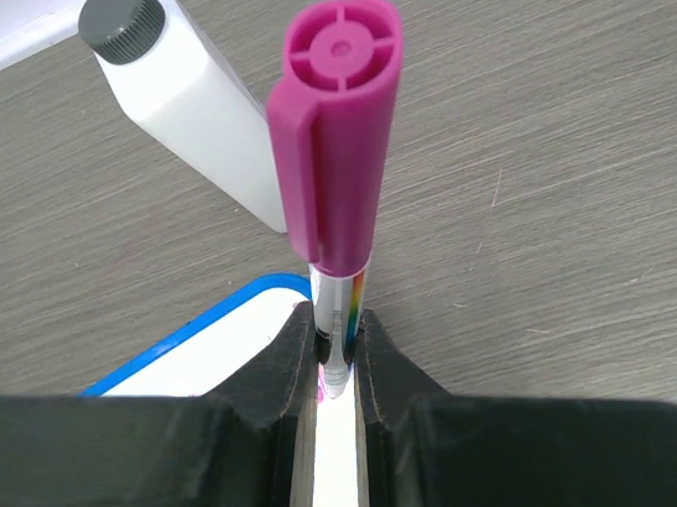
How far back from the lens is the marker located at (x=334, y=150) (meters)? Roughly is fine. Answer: It's 0.06m away.
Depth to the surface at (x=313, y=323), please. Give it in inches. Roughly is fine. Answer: The camera is 5in from the surface at (x=313, y=323).
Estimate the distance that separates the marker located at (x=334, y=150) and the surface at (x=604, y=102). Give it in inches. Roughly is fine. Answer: Somewhere around 12in.
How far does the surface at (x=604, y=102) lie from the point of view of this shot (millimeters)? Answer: 308mm or so.
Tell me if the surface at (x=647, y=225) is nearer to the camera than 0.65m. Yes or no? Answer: yes
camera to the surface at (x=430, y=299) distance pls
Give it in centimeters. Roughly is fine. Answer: Somewhere near 31cm.
